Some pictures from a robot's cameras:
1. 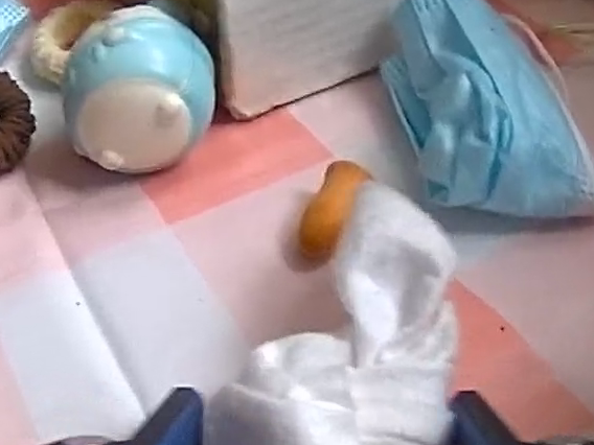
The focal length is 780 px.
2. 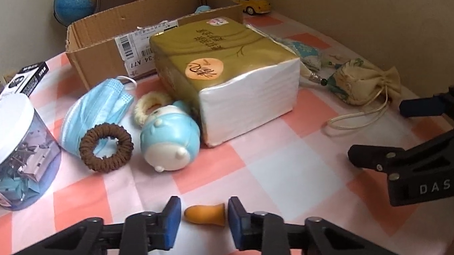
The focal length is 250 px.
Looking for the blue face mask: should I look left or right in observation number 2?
left

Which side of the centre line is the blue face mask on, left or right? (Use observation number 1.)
right

